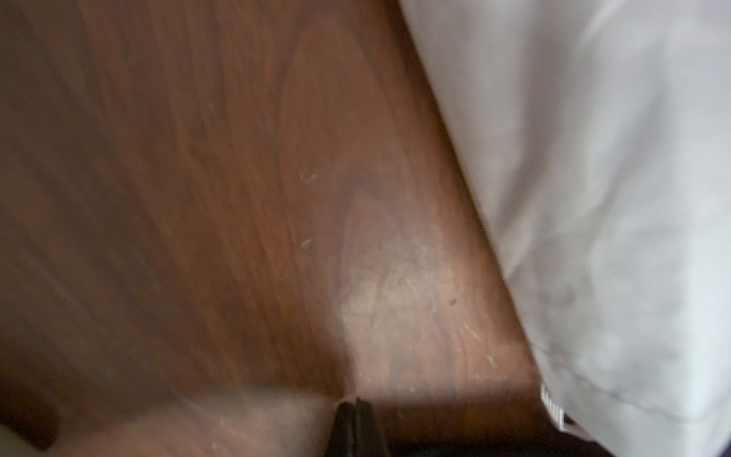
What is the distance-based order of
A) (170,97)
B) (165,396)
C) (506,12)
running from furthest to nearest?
(165,396) > (170,97) > (506,12)

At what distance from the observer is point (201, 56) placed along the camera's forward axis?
0.212 feet

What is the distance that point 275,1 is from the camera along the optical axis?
65mm

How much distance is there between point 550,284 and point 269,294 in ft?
0.220

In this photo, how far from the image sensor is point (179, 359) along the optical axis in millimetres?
85

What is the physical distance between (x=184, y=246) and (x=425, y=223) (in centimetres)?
6.2

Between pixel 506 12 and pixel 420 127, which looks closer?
pixel 506 12

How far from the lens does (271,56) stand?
0.068m

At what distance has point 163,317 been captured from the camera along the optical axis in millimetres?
80

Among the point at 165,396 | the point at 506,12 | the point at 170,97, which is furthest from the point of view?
the point at 165,396

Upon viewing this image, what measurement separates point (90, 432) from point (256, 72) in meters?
0.101

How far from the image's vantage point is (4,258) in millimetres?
67

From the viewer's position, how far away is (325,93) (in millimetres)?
73

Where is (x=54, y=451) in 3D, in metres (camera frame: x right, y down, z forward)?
(-0.086, 0.057, 0.084)

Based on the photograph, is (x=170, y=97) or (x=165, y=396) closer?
(x=170, y=97)

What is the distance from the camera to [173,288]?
78mm

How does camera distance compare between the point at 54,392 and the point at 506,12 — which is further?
the point at 54,392

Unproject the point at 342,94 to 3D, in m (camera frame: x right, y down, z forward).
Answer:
(-0.006, -0.029, 0.074)

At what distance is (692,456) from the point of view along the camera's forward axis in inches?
2.96

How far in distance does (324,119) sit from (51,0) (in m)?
0.052

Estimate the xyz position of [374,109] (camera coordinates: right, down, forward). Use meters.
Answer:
(0.002, -0.027, 0.077)

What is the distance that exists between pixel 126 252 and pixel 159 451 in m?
0.062
